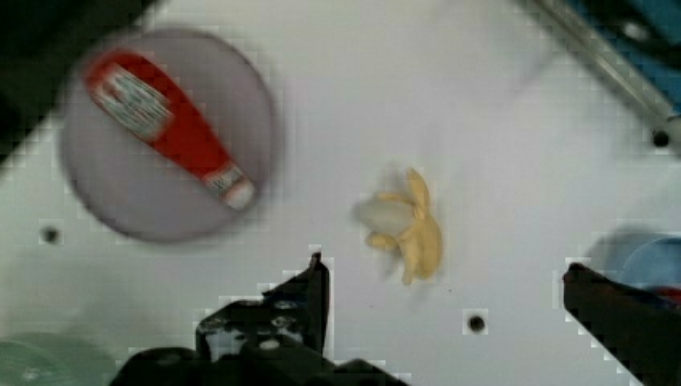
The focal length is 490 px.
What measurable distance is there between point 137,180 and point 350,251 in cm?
24.0

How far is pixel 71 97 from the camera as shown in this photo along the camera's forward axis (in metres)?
0.510

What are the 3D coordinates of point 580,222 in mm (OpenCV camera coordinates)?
(264, 40, 566)

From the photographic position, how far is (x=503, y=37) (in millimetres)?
567

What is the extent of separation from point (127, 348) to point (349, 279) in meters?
0.247

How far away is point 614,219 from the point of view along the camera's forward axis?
56.9 centimetres

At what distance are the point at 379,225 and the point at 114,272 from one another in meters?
0.289

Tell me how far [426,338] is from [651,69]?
0.389 meters

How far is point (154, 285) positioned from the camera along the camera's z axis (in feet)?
1.752

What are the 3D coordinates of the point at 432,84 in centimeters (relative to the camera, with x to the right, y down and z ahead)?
(9.6, -11.7, 56.2)

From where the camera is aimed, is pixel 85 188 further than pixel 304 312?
Yes

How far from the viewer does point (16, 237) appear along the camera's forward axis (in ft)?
1.719

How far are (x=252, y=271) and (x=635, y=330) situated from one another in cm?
44.8

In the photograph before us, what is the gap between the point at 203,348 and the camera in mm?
107

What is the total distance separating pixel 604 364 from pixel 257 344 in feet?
1.919

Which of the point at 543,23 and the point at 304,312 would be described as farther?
the point at 543,23

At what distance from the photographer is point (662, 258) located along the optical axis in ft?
1.847

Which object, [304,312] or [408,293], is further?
[408,293]

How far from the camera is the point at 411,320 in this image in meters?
0.551

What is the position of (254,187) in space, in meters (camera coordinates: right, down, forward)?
(-0.102, -0.001, 0.537)

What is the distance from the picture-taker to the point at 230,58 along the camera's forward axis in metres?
0.534
